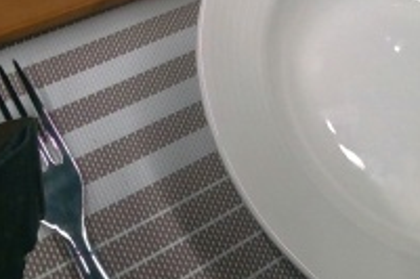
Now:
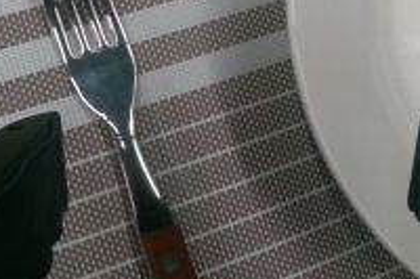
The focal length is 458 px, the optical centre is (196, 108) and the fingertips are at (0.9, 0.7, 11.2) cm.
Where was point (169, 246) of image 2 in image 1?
out of view
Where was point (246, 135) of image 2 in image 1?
[194, 223]
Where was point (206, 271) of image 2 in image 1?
out of view
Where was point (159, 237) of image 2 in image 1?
out of view
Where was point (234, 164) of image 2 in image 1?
[187, 253]
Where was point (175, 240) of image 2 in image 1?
out of view
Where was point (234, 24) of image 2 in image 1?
[166, 126]
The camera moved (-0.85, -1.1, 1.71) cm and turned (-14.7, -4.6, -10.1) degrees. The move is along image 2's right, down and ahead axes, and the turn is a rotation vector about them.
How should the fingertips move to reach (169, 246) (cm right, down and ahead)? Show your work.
Match in image 1: out of view, so can't triangulate
Estimated depth ≈ 15.3 cm
Right of the camera = (x - centre x) · depth / focal length = (169 - 196) · 15.3 / 458 = -0.9 cm
Down from the camera = (y - centre y) · depth / focal length = (246 - 108) · 15.3 / 458 = 4.6 cm
Offset = (right, down, depth) - fingertips = (-0.9, 4.6, 15.3) - (0.9, 0.7, 11.2) = (-1.8, 3.9, 4.1) cm
Between the fingers? no
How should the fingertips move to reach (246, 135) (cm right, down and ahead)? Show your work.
Match in image 1: (194, 223)
Lens distortion: small
Without the rotation = (194, 223) rotated by (14.7, 4.6, 10.1) degrees = (221, 105)
Disparity in y = 105 - 135 = -30 px
Pixels from centre = 105 - 108 = -3 px
Depth = (focal length · move down - pixels from centre · move ahead) / disparity = (458 · (-1.1) - (-3) · 1.71) / (-30) = (-503.8 - (-5.13)) / (-30) = -498.67 / (-30) = 16.6 cm
Right of the camera = (x - centre x) · depth / focal length = (246 - 196) · 16.6 / 458 = 1.8 cm
Down from the camera = (y - centre y) · depth / focal length = (135 - 108) · 16.6 / 458 = 1.0 cm
Offset = (right, down, depth) - fingertips = (1.8, 1.0, 16.6) - (0.9, 0.7, 11.2) = (0.9, 0.3, 5.4) cm
Between the fingers? no
